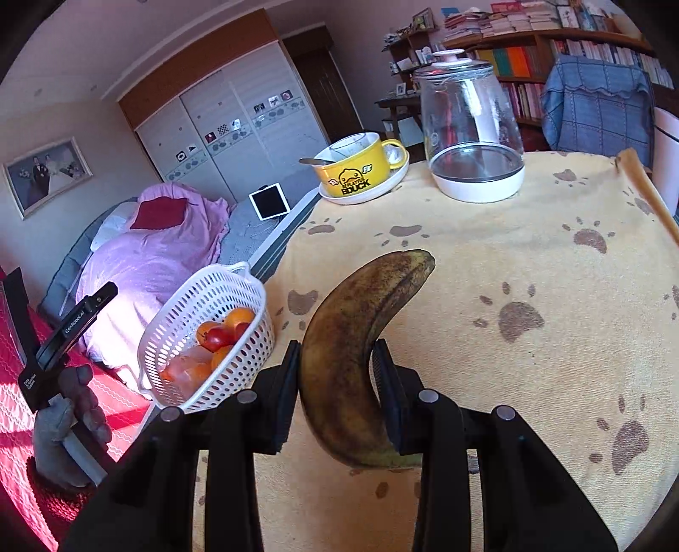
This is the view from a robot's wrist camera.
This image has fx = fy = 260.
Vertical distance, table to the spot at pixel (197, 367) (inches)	2.0
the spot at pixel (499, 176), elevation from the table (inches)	1.3
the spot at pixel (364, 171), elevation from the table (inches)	1.9
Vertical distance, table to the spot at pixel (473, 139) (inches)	3.3
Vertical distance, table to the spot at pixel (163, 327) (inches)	2.6
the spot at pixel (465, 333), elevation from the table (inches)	0.0
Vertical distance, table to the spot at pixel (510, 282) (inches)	0.0
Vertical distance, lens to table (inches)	7.7
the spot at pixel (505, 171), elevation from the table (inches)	1.6
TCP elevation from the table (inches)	3.6
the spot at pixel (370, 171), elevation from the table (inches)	1.7
